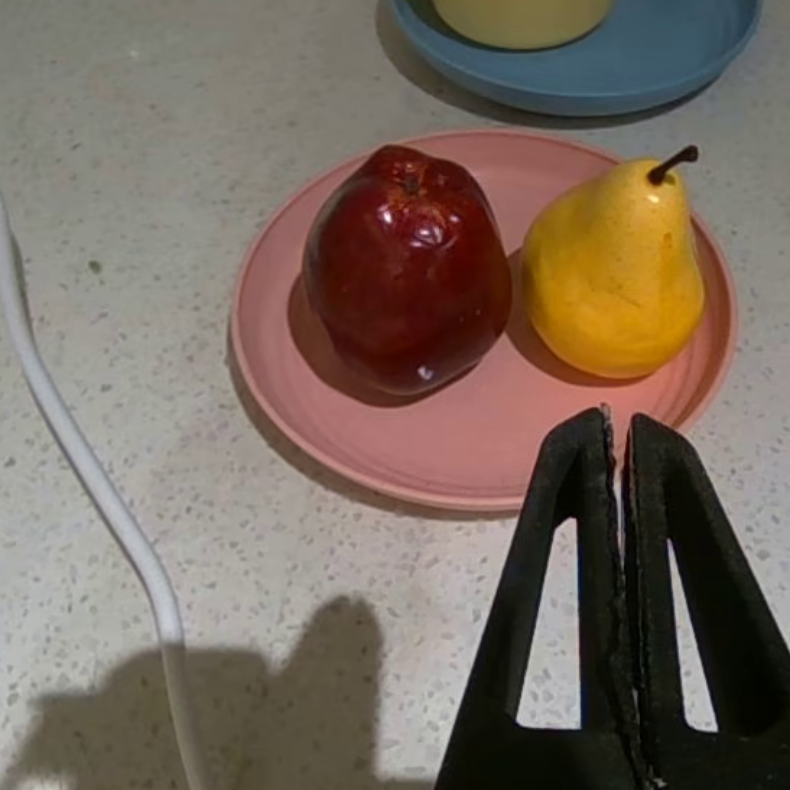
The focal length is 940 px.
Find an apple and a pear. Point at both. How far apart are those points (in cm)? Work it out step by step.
Apple: at (406, 272), depth ≈ 30.8 cm
Pear: at (611, 262), depth ≈ 32.1 cm
Offset in the image plane ≈ 6.9 cm
Depth offset = 32.1 - 30.8 = 1.3 cm
Straight-line distance = sqrt(offset in the image plane^2 + depth offset^2) = sqrt(6.9^2 + 1.3^2) = 7.0 cm
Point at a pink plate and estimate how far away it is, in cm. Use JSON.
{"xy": [438, 449], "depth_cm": 34.0}
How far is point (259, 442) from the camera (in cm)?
34.3
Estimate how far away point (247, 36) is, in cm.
46.6
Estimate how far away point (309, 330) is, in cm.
36.0
